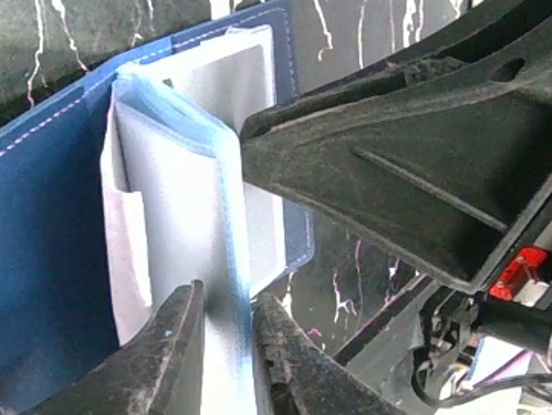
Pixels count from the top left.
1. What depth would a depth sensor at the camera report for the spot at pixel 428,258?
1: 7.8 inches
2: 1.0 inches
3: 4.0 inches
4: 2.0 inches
1
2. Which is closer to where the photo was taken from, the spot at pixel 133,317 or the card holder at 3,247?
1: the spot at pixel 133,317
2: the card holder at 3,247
2
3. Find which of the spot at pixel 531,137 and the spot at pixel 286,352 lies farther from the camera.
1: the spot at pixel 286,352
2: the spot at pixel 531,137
2
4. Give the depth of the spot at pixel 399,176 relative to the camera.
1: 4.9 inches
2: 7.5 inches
2
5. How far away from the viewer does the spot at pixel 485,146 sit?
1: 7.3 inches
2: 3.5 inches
1
